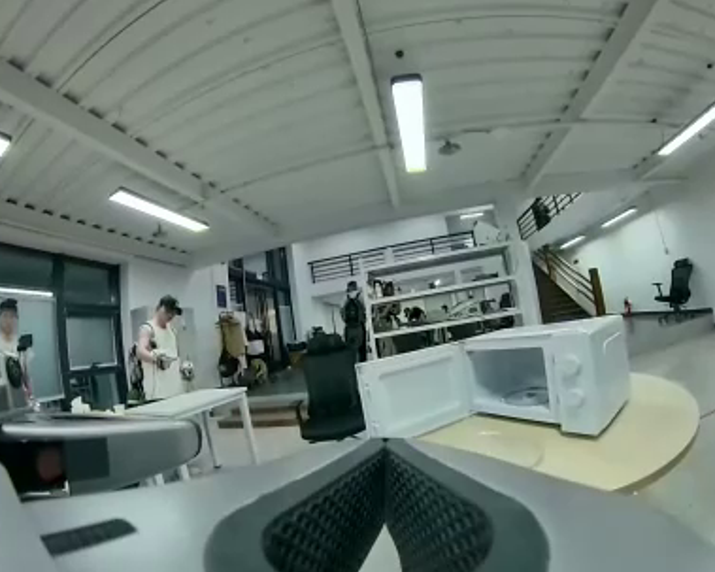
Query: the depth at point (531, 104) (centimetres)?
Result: The camera is separated from point (531, 104) by 215.5 cm.
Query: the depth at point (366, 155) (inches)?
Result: From where the picture was taken, point (366, 155) is about 112.6 in away.
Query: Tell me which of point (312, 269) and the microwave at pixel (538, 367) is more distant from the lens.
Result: Between point (312, 269) and the microwave at pixel (538, 367), the one lying at greater depth is point (312, 269).
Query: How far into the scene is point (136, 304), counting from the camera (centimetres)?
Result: Point (136, 304) appears at a camera distance of 366.8 cm.
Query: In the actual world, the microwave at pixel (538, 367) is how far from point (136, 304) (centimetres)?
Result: The 3D distance between the microwave at pixel (538, 367) and point (136, 304) comes to 476.9 cm.
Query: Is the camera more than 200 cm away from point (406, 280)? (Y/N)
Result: Y
